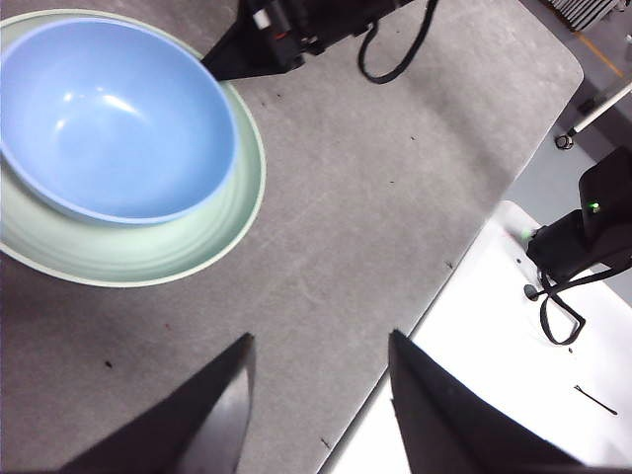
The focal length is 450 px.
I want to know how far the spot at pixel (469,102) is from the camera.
61.8 cm
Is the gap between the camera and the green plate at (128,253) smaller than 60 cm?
yes
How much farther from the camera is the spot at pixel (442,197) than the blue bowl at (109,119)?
17.6 cm
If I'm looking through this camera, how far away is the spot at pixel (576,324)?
49.9 cm
